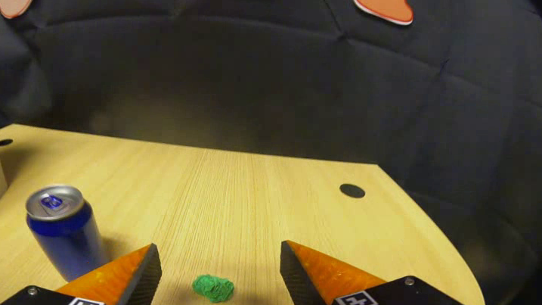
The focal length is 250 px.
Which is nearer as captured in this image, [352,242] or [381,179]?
[352,242]

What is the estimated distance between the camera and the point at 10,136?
333 millimetres

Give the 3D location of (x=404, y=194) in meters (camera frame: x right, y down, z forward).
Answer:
(0.281, 0.098, 0.439)

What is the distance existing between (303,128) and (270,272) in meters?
0.319

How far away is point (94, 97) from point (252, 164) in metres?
0.368

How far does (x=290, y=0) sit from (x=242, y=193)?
0.372m

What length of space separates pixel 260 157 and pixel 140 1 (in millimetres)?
418

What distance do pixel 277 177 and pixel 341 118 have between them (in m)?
0.186

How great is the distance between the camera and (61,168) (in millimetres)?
303

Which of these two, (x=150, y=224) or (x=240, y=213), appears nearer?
(x=150, y=224)

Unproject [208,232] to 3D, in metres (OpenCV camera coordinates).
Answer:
(-0.072, 0.113, 0.274)

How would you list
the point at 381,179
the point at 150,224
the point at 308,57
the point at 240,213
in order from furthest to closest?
the point at 381,179
the point at 308,57
the point at 240,213
the point at 150,224

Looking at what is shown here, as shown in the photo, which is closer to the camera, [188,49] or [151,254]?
[151,254]

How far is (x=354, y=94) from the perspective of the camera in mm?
443

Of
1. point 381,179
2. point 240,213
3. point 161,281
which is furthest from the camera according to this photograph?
point 381,179

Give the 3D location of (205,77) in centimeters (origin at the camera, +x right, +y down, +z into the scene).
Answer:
(-11.3, -15.2, 39.9)

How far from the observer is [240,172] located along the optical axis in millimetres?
426

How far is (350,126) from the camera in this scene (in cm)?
48.2

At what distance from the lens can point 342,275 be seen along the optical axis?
0.105 meters

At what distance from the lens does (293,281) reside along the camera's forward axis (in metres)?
0.122

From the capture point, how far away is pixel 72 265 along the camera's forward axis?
0.120 metres

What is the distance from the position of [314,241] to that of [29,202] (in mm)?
312

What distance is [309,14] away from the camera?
35.0 cm
